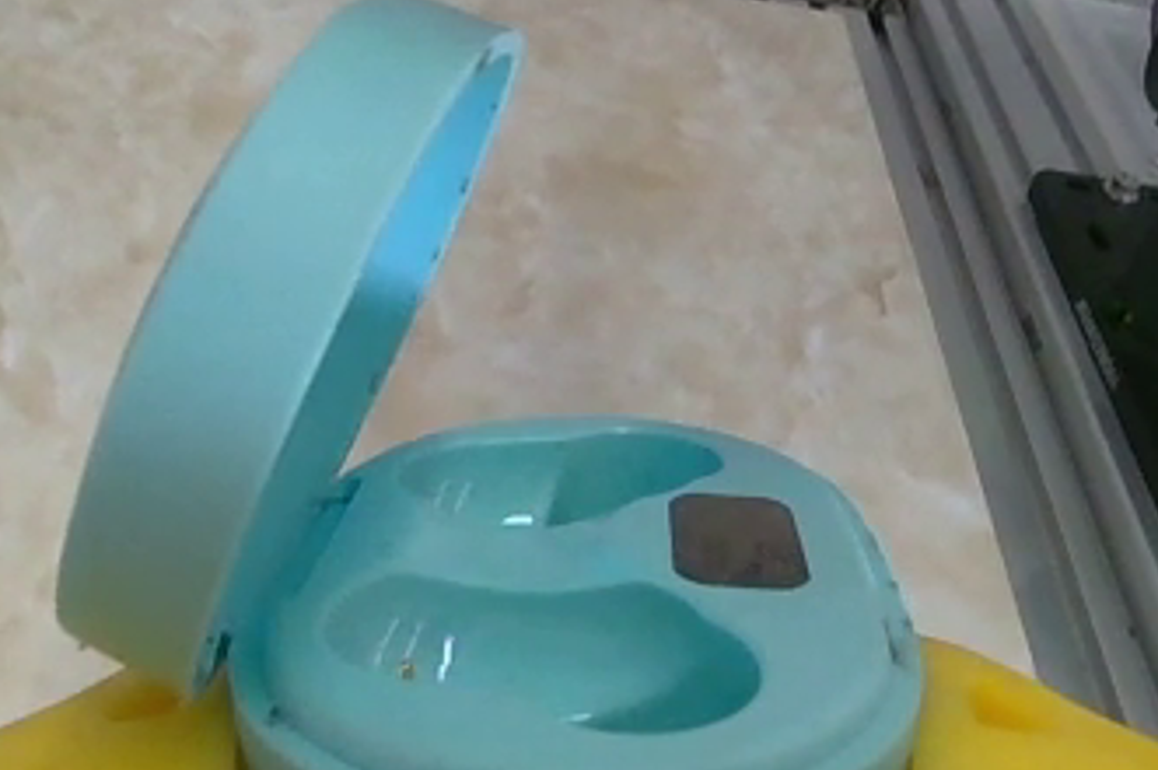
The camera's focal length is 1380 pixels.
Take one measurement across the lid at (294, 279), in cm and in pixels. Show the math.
Physical size ≈ 3.9 cm
Opposite edges: (115, 655), (427, 1)
Size in the image = √((427 − 115)² + (655 − 1)²) = 725 px
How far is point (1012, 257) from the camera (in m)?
0.50
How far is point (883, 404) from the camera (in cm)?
41.8
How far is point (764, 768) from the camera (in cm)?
6.5
